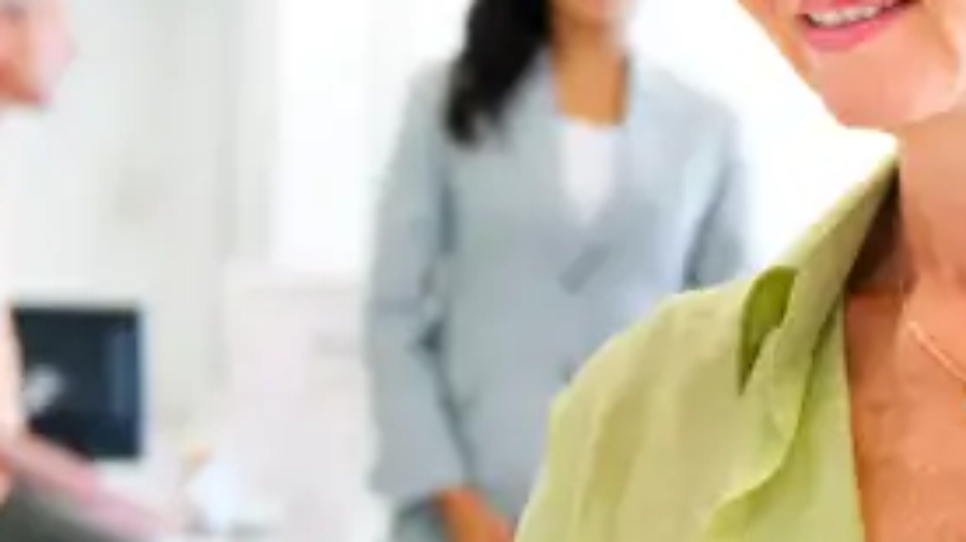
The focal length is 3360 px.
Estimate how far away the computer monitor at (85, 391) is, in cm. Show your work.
Edge pixels: (85, 303), (86, 459)
Real span: about 30.2 cm
Span in pixels = sqrt((86 - 85)^2 + (459 - 303)^2) = 156 px
Depth = focal length * real span / span in pixels = 3360 * 30.2 / 156 = 650.5 cm
